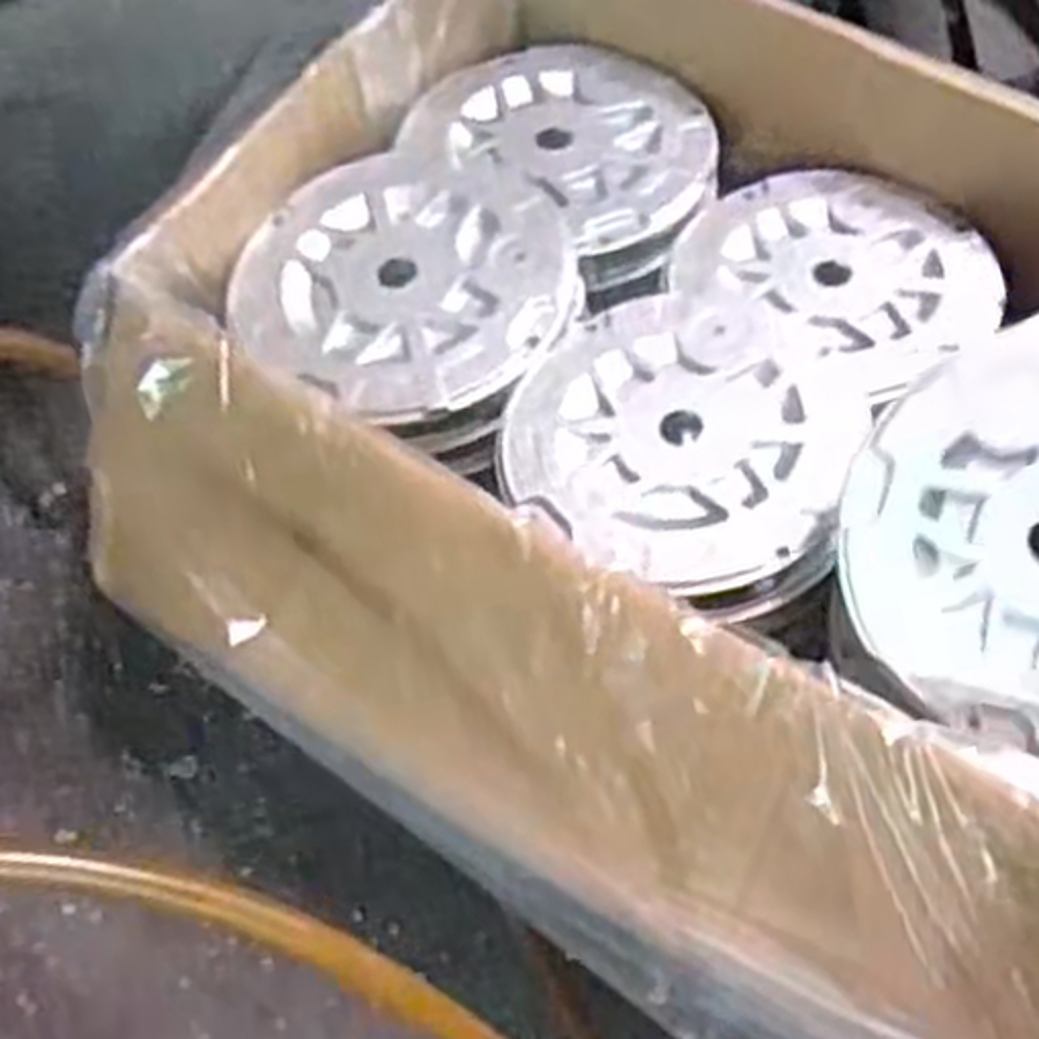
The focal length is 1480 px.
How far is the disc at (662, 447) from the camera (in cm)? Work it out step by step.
Edge pixels: (513, 393), (830, 532)
Physical size ≈ 13.1 cm
Apparent size = √((830 - 513)² + (532 - 393)²) = 346 px
Distance = focal length · physical size / apparent size = 1480 · 13.1 / 346 = 56.0 cm
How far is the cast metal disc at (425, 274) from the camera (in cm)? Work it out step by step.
Edge pixels: (224, 297), (585, 294)
Physical size ≈ 14.5 cm
Apparent size = √((585 - 224)² + (297 - 294)²) = 361 px
Distance = focal length · physical size / apparent size = 1480 · 14.5 / 361 = 59.4 cm
